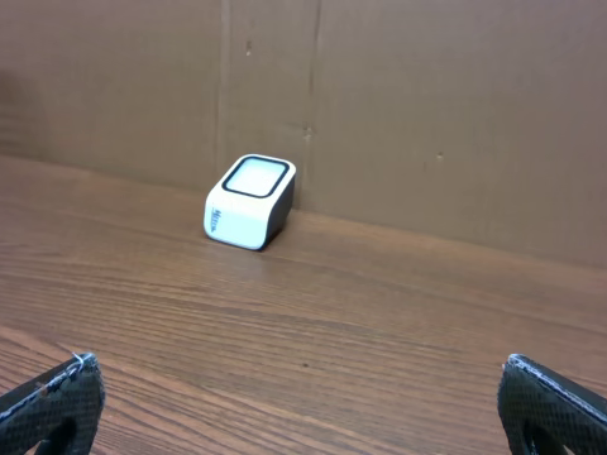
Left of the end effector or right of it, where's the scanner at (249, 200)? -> Left!
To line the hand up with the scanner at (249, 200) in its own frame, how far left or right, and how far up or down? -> 6 cm left, then 11 cm down.
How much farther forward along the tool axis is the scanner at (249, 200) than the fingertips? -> 41 cm forward.
